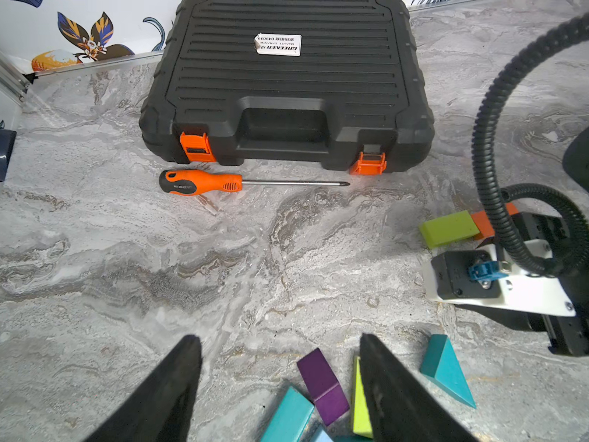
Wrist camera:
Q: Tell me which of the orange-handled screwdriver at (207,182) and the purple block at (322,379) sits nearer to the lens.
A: The purple block.
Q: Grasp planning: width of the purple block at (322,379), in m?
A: 0.03 m.
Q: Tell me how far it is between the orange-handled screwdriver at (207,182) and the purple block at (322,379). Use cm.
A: 25 cm.
